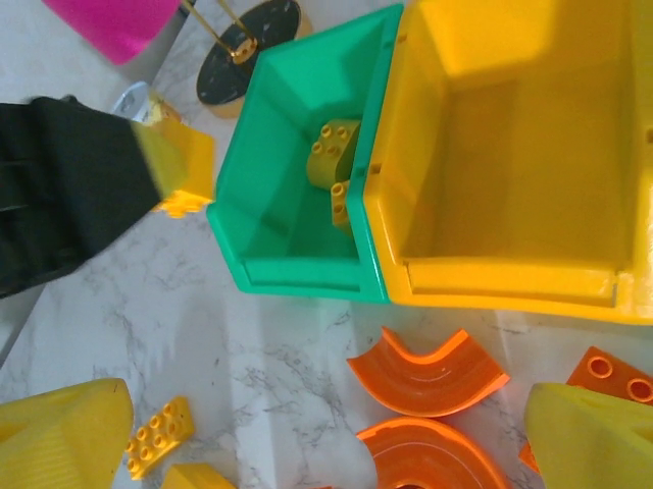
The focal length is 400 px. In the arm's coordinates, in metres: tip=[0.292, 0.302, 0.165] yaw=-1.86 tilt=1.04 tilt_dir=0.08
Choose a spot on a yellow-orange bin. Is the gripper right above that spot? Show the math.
Yellow-orange bin: pixel (508, 187)
Spot straight below the gripper: (482, 438)
Offset right in the picture ~ 0.041 m
Offset up in the picture ~ 0.136 m
Picture right, in the arm's axes = (cos(yaw), sin(yaw)) = (cos(-1.86), sin(-1.86)) = (-0.285, -0.958)
Picture up, in the arm's axes = (-sin(yaw), cos(yaw)) = (0.958, -0.285)
Move = offset right * picture right + offset up * picture up = 0.041 * (-0.285, -0.958) + 0.136 * (0.958, -0.285) = (0.119, -0.078) m
Target = tip + move = (0.292, 0.302) + (0.119, -0.078) = (0.411, 0.224) m
Distance to move = sqrt(0.119**2 + (-0.078)**2) = 0.142 m
Lined up (within 0.02 m)? 0.142 >= 0.02, so no
